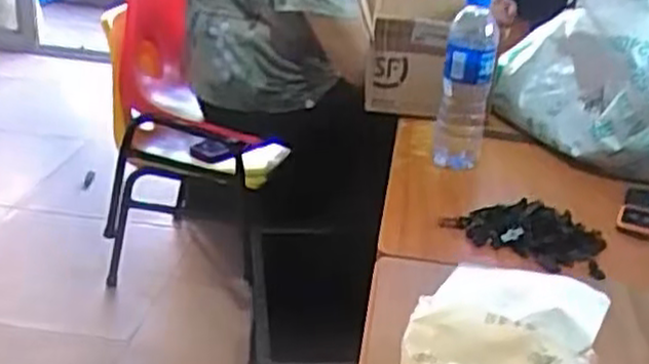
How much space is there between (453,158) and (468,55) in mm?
157

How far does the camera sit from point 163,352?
172.3cm

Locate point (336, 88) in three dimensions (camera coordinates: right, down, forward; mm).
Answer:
(26, -197, 1649)

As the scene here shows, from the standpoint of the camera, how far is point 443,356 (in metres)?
0.60

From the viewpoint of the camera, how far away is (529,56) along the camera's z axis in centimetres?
140.5

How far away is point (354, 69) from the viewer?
1.70 metres

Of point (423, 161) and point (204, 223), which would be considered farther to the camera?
point (204, 223)

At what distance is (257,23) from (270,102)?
0.554 feet

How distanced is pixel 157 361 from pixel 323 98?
0.68 metres

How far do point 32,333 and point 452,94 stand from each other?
1147mm

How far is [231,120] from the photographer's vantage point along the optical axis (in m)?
1.67

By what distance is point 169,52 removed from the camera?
178.3 centimetres

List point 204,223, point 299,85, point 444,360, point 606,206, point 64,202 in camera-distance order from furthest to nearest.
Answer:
1. point 64,202
2. point 204,223
3. point 299,85
4. point 606,206
5. point 444,360

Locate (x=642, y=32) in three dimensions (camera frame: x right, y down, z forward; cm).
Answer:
(46.4, -21.9, 111.5)

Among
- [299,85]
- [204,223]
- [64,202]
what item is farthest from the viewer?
[64,202]

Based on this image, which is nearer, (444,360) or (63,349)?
(444,360)

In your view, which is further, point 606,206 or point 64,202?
point 64,202

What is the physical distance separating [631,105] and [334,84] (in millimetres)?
702

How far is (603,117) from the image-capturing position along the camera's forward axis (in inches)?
44.39

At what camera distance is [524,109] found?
126.2cm

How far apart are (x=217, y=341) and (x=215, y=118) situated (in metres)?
0.48

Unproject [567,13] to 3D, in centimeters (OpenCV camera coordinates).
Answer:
(43.7, -30.3, 138.3)

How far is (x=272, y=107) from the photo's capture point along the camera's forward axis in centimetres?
166.7
